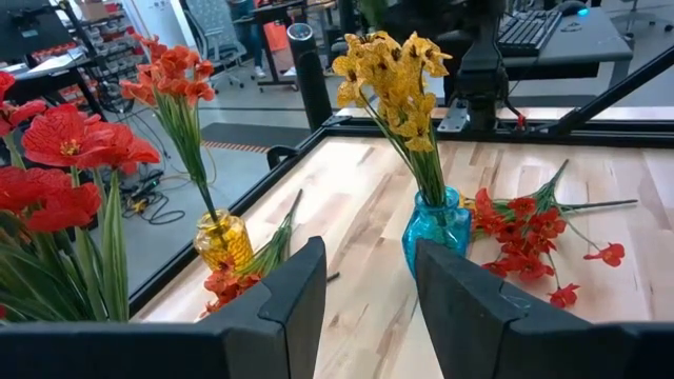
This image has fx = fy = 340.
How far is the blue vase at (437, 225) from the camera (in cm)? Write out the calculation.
Physical size ≈ 8.0 cm
Endpoints: (402, 241), (469, 212)
Apparent size = sqrt((469 - 402)^2 + (241 - 212)^2) = 73 px
Depth = focal length * physical size / apparent size = 340 * 8.0 / 73 = 37.3 cm
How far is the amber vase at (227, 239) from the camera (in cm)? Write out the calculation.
Physical size ≈ 6.9 cm
Endpoints: (196, 249), (246, 234)
Apparent size = sqrt((246 - 196)^2 + (249 - 234)^2) = 52 px
Depth = focal length * physical size / apparent size = 340 * 6.9 / 52 = 45.1 cm
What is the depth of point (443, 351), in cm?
8.3
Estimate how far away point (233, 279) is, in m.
0.424
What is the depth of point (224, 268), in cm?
44.8
